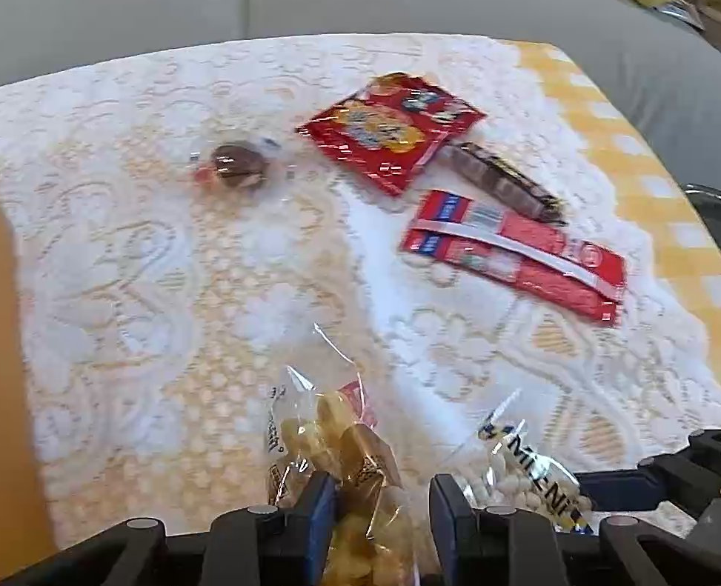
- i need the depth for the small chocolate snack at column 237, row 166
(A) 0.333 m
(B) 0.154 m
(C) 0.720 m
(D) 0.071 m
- (A) 0.333 m
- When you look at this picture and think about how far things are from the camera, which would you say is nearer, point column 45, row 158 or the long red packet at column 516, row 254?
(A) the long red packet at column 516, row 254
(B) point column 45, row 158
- (A) the long red packet at column 516, row 254
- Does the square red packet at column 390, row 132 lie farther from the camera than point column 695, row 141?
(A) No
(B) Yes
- (A) No
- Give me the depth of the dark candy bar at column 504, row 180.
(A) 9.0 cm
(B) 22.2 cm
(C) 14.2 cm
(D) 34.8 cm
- (D) 34.8 cm
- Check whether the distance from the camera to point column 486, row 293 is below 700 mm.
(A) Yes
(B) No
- (A) Yes
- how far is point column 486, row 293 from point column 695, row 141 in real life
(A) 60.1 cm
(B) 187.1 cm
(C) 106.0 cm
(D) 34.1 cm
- (A) 60.1 cm
